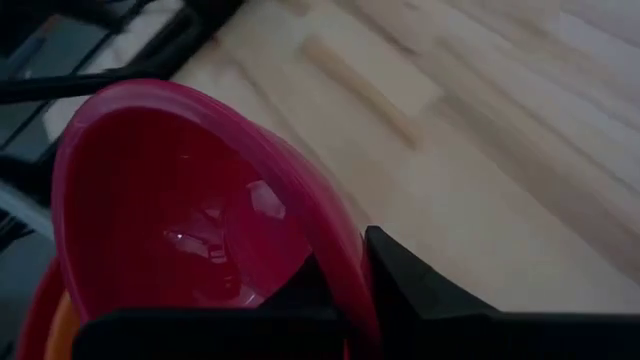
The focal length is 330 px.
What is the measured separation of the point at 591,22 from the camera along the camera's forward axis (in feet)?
0.914

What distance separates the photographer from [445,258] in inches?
10.73

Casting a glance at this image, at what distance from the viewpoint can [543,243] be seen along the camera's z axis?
249 millimetres

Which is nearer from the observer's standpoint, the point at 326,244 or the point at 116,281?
the point at 326,244

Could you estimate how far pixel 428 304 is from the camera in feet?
0.189

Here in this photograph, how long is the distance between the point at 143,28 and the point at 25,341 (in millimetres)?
473

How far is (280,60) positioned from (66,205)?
1.051ft

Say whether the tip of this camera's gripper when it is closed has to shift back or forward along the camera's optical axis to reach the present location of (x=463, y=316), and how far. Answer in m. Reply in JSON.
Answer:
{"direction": "back", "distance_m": 0.069}

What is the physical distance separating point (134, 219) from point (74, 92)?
0.390 meters

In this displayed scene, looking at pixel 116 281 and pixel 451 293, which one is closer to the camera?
pixel 451 293

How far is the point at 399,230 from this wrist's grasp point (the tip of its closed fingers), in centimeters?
19.5

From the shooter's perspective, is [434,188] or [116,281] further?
[434,188]

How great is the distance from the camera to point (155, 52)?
1.585 ft

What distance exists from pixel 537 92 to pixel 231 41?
375 millimetres

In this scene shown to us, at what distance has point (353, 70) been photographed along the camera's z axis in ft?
1.177

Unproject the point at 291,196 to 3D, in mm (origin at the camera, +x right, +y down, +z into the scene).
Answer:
(-7, 3, 73)

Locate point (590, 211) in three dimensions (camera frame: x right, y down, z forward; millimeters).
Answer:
(203, 22, 243)

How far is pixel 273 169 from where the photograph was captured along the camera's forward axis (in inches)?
2.91

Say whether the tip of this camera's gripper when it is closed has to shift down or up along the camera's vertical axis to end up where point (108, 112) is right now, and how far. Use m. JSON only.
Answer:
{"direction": "up", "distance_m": 0.042}

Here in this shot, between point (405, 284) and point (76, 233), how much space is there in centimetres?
14.1

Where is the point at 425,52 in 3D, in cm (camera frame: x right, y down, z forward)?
(10.5, -13.3, 33.1)

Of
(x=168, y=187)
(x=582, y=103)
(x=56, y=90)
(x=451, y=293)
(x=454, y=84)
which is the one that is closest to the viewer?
(x=451, y=293)

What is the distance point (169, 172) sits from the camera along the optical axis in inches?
5.23

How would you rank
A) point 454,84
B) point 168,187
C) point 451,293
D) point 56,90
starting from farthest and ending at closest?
point 56,90 > point 454,84 > point 168,187 > point 451,293

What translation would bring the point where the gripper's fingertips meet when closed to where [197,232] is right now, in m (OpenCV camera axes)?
(-0.066, 0.004, 0.033)

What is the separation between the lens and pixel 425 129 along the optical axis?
0.309 m

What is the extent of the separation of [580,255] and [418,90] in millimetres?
194
